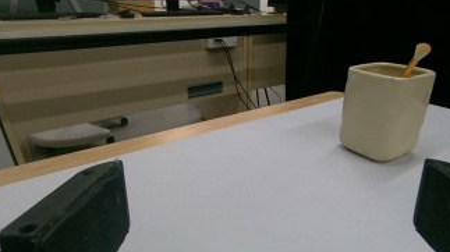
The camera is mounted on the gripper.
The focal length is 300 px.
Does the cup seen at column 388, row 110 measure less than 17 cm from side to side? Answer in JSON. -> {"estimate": true}
